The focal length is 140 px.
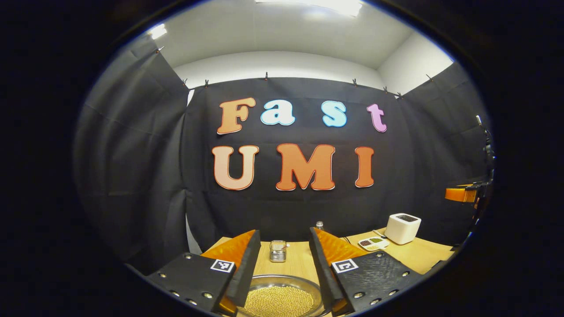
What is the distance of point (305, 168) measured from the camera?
755 mm

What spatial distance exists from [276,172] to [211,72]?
111.4 cm

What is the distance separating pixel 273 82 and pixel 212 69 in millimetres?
663

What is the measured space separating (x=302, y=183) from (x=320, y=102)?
1.884ft

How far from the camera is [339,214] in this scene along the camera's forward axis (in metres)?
0.739

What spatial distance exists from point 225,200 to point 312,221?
1.736 ft

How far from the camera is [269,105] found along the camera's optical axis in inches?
30.78

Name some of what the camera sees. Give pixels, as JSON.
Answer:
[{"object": "shallow steel pot", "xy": [282, 299]}, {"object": "bottle cap", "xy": [319, 224]}, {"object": "small glass jar", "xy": [278, 251]}]

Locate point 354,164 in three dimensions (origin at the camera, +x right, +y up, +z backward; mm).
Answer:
(424, -25, -752)

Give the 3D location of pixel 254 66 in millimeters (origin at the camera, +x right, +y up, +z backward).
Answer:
(-225, 865, -886)

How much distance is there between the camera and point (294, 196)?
75.0 centimetres

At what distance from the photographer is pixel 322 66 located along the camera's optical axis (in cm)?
88.9

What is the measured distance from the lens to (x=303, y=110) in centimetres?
78.5

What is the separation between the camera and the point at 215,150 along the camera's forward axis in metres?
0.757

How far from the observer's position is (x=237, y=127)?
0.775m
